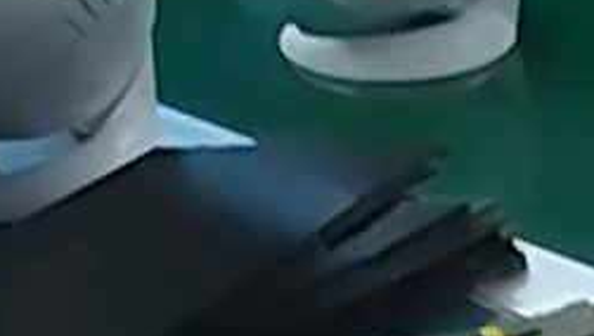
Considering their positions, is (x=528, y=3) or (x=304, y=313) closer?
(x=304, y=313)

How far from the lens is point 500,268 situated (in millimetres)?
518

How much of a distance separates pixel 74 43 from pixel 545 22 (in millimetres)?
257

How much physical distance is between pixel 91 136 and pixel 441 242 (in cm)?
19.1

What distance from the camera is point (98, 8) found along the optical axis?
574 mm

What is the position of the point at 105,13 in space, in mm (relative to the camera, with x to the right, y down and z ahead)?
(-74, -60, 580)

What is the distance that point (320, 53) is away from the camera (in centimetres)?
71.2

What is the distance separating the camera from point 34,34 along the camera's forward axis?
22.78 inches

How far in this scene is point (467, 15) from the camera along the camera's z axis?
0.717m

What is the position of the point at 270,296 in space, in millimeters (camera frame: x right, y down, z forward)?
(-8, 40, 476)

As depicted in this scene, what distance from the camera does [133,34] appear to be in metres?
0.606

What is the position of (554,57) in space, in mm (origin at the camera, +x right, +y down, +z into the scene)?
(126, -54, 731)

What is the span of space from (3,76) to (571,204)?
0.306m

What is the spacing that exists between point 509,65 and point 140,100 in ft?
0.630

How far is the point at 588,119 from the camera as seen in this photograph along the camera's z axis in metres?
0.744

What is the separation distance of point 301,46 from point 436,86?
0.222ft

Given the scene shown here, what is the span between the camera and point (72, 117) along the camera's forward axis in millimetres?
625

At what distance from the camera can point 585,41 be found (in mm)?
733

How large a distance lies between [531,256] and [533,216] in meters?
0.231
